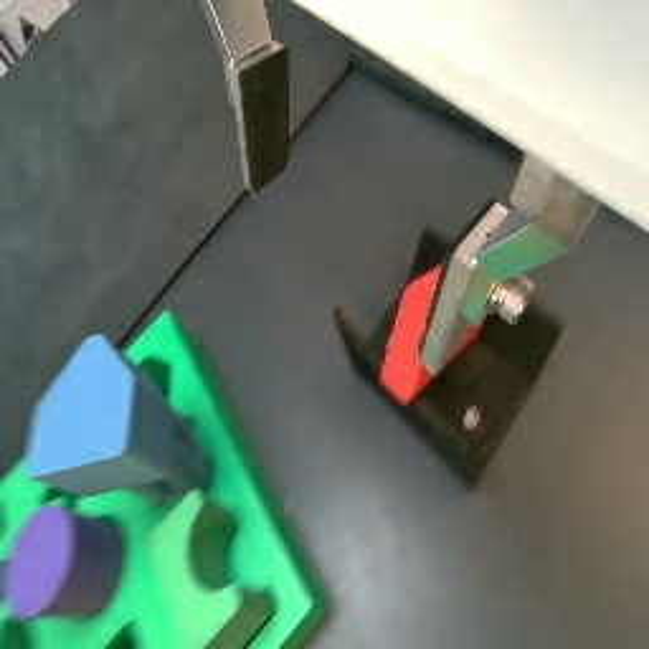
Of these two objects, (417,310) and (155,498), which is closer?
(417,310)

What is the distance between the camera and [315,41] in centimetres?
46.4

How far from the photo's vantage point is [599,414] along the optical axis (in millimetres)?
283

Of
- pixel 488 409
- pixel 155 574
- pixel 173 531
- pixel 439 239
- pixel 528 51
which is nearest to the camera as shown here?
pixel 528 51

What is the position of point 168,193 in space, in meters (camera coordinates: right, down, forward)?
(-0.160, -0.107, 0.425)

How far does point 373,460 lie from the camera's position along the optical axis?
12.38 inches

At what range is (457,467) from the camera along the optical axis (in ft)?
0.893

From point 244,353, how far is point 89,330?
0.170 metres

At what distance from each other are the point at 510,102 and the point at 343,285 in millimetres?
313

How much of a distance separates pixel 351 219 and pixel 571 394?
22.7 centimetres

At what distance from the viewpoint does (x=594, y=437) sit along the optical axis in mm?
279

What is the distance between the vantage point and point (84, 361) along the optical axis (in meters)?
0.227

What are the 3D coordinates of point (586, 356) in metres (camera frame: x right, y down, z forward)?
(0.205, 0.017, 0.299)

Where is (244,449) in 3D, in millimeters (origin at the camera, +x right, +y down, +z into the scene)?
(-59, 75, 323)

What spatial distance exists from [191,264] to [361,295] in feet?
0.649

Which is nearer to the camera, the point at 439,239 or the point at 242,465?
the point at 242,465

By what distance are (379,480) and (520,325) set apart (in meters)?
0.138

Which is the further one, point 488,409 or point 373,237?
point 373,237

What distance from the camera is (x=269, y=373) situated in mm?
367

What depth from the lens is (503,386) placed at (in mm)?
301

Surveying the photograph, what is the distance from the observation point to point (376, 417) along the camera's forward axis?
326 mm

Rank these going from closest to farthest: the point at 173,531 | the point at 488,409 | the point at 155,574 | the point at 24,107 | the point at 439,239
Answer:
1. the point at 173,531
2. the point at 155,574
3. the point at 488,409
4. the point at 439,239
5. the point at 24,107

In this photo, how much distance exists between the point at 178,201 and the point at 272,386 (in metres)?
0.192
